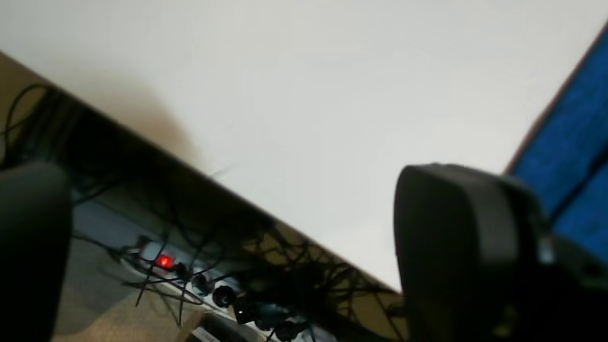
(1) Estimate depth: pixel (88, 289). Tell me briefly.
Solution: Its depth is about 89.6 centimetres.
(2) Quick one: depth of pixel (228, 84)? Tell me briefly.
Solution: Estimated at 18.9 centimetres.
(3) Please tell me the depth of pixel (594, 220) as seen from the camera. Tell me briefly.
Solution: Its depth is about 19.4 centimetres.
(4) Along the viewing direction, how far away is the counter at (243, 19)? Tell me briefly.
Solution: Maybe 19.3 centimetres.
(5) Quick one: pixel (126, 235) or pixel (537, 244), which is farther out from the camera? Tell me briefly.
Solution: It would be pixel (126, 235).
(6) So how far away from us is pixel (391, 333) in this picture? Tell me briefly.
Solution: The depth is 89.9 centimetres.
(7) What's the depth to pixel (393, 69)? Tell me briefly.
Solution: Looks like 19.7 centimetres.
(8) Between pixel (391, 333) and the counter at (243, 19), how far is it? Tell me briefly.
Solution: Straight line: 81.2 centimetres.
